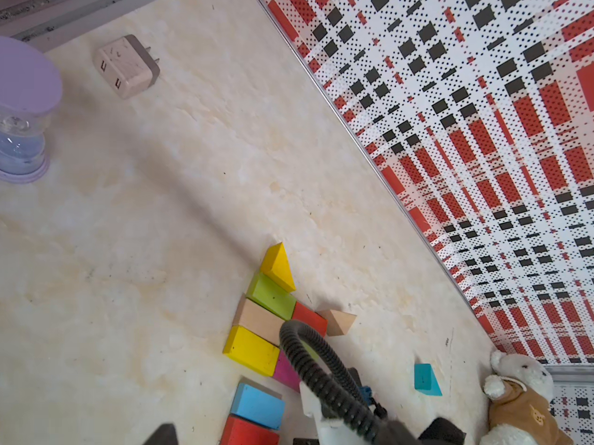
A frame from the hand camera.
If this photo were flipped left to right, which half would the purple hourglass appear in, left or right?
=> right
Would turning the camera right swing it toward or away from the purple hourglass?
=> away from
